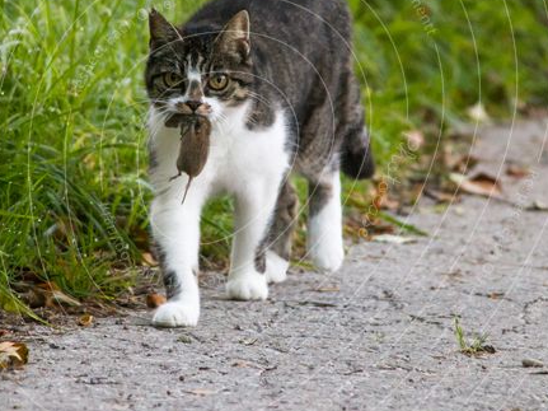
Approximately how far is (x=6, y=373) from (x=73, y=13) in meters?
3.86

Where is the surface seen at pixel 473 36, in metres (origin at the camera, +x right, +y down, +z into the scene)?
(1.15, -0.98, 15.14)

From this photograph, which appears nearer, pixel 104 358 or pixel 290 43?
pixel 104 358

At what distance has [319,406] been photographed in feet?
22.2

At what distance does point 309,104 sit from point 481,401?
3.11 metres

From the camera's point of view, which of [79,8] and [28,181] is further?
[79,8]

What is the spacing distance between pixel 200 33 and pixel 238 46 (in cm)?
13

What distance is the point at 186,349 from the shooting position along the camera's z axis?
764 centimetres

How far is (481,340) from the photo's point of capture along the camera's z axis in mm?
7885

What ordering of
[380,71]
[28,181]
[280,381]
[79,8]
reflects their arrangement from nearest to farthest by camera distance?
[280,381] → [28,181] → [79,8] → [380,71]

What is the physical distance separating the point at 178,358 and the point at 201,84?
1.16 meters

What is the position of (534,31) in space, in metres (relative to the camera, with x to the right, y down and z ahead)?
(1.58, -1.06, 15.92)

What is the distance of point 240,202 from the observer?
8.76 metres

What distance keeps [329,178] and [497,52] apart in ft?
18.8

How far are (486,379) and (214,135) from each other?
1.64 meters

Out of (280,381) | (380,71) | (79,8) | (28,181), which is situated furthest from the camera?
(380,71)

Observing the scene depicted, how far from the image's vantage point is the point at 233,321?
8.31 m

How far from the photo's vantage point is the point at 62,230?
29.1ft

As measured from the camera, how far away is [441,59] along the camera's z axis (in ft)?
48.5

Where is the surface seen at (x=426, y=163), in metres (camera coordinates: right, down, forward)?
(0.75, -0.21, 12.98)

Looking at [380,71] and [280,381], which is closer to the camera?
[280,381]

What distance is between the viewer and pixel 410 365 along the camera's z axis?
7.53 meters

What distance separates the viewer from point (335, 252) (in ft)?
31.7
